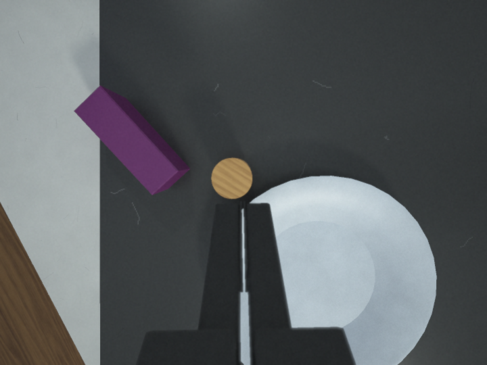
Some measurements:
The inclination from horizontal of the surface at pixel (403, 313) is 26°.
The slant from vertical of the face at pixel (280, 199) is 64°.
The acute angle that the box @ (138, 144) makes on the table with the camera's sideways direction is 48°.
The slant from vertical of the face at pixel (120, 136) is 90°.
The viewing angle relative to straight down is 5°.
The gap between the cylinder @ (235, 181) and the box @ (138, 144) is 2.2 cm.
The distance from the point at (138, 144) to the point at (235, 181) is 6.3 cm.
